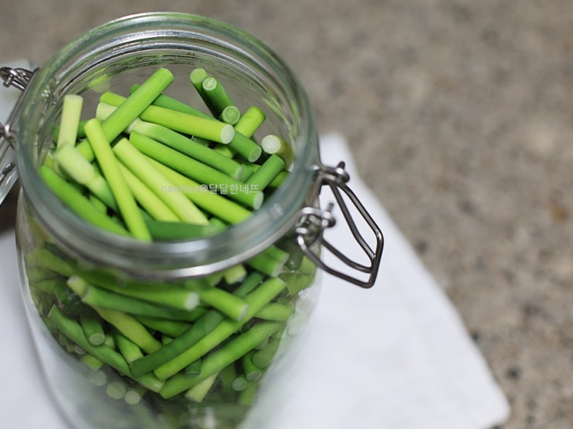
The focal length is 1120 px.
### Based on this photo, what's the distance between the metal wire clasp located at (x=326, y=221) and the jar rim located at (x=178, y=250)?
6.0cm

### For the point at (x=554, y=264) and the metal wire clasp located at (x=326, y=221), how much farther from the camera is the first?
17.0cm

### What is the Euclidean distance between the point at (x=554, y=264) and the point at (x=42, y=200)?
30.0cm

